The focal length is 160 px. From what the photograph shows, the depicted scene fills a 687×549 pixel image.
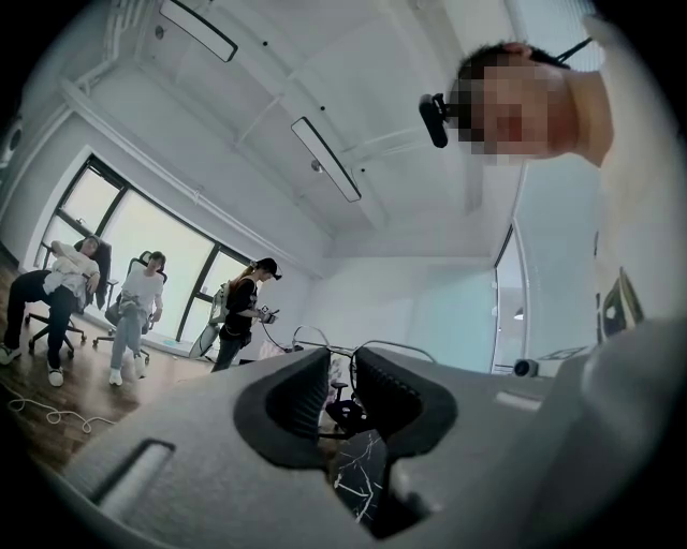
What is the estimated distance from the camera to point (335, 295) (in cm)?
324.6

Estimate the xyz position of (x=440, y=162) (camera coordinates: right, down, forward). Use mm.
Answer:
(1270, -1444, 1695)

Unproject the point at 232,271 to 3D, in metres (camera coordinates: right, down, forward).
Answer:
(-2.042, -0.009, 2.640)

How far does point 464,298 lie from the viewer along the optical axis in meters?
2.191

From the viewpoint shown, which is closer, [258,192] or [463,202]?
[463,202]

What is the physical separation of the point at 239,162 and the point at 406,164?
256.5 cm

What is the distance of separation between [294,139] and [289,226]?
61.43 inches

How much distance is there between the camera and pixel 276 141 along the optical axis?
6.483 ft

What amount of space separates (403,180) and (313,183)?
1568 mm

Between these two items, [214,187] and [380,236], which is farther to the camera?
[380,236]

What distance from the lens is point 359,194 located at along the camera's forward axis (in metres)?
2.094

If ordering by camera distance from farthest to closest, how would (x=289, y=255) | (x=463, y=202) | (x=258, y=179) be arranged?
(x=289, y=255), (x=258, y=179), (x=463, y=202)

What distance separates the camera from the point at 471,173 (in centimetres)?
161.3

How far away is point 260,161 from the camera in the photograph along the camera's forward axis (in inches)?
91.00

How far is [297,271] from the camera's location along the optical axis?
3475 mm

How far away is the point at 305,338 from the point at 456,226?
3602 millimetres

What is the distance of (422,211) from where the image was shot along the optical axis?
8.623 ft

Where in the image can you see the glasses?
[396,344]
